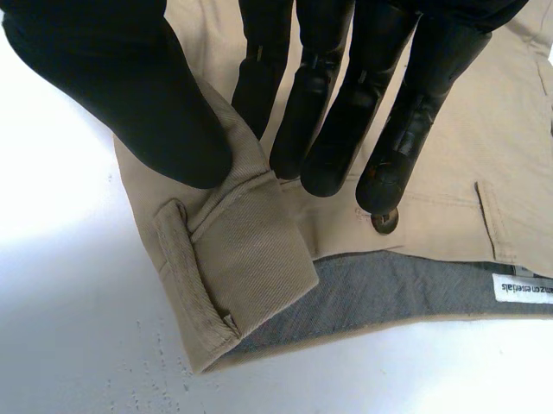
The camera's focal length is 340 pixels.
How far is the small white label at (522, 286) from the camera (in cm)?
23.1
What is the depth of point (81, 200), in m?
0.141
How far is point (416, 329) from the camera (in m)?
0.176
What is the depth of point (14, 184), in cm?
13.6
